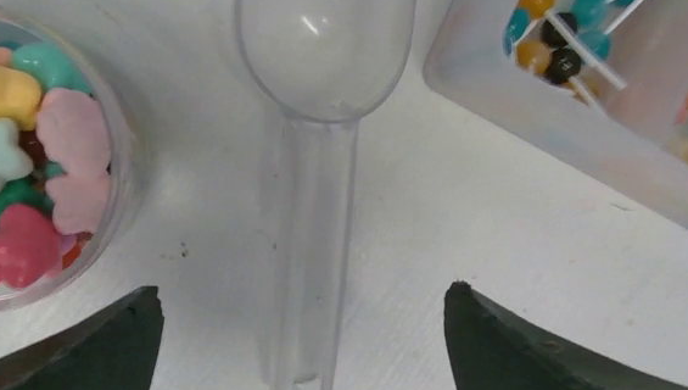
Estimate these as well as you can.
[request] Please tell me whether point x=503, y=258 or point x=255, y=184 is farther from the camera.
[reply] point x=503, y=258
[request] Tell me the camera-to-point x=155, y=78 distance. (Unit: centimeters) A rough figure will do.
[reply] 19 centimetres
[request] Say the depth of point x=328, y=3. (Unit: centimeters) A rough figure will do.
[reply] 21 centimetres
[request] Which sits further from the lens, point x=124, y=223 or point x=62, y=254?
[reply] point x=124, y=223
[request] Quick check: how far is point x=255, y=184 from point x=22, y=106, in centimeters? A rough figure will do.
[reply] 9 centimetres
